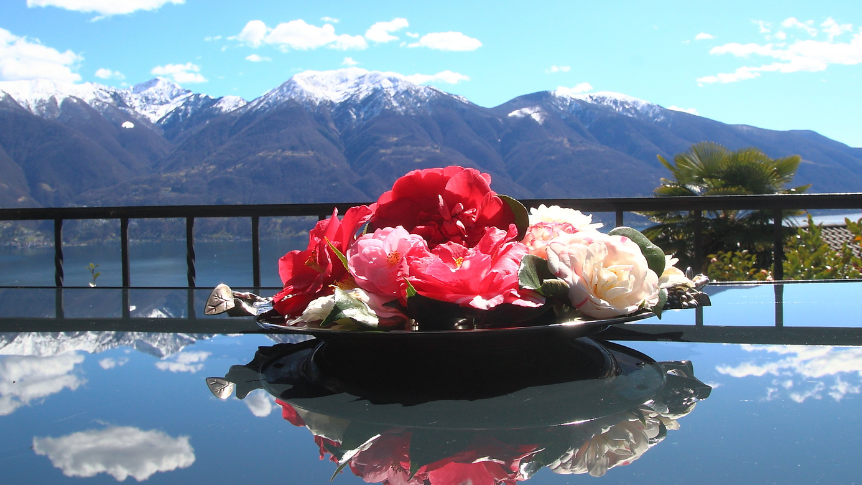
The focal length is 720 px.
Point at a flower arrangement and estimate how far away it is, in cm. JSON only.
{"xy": [464, 261], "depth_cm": 59.3}
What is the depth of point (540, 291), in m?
0.603
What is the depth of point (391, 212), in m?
0.645
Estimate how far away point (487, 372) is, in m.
0.615
